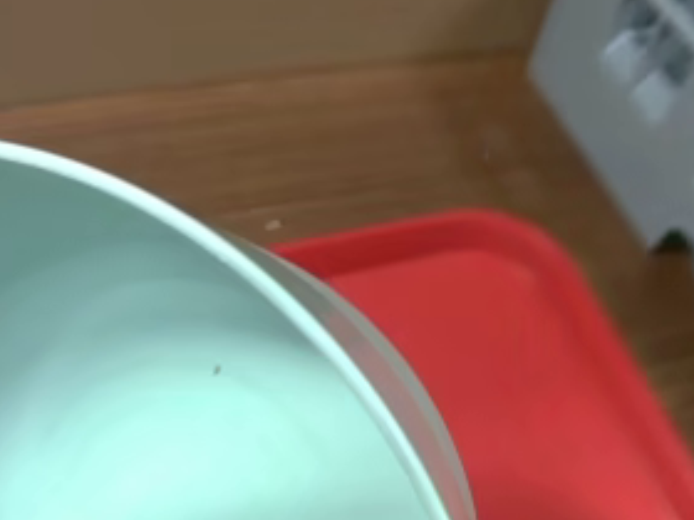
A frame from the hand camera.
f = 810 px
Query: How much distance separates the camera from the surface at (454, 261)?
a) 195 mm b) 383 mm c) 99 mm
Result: b)
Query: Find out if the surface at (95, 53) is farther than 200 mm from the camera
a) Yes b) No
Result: a)
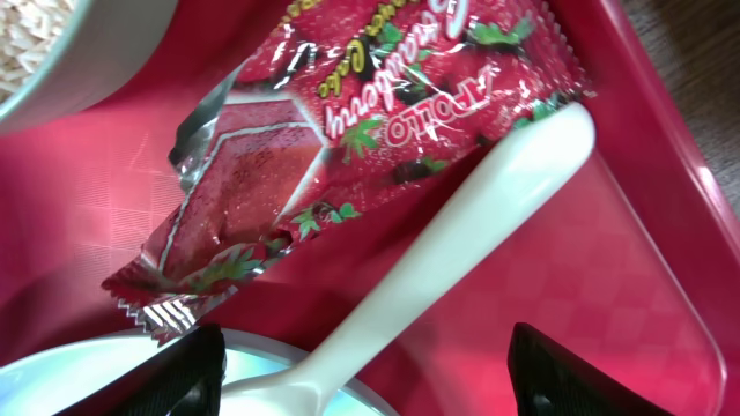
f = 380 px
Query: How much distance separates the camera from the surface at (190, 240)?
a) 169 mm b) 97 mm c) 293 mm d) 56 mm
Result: b)
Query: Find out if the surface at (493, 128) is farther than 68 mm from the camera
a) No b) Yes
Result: b)
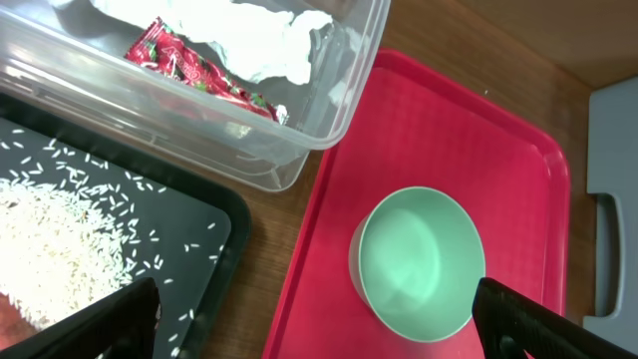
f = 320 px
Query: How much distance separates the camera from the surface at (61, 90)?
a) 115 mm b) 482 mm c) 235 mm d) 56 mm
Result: c)
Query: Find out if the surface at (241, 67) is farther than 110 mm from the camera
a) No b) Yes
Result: b)
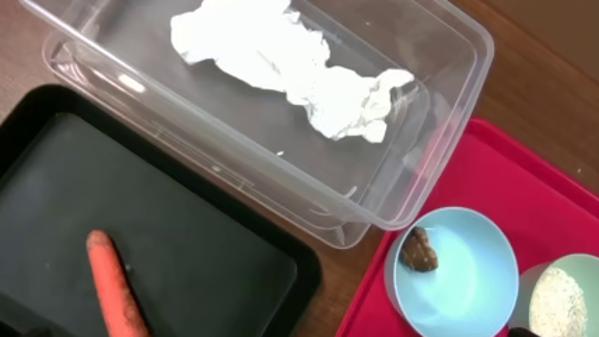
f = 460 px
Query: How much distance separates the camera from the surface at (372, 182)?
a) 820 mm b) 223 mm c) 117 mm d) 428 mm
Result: d)
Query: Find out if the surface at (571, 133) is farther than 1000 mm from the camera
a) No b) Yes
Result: a)
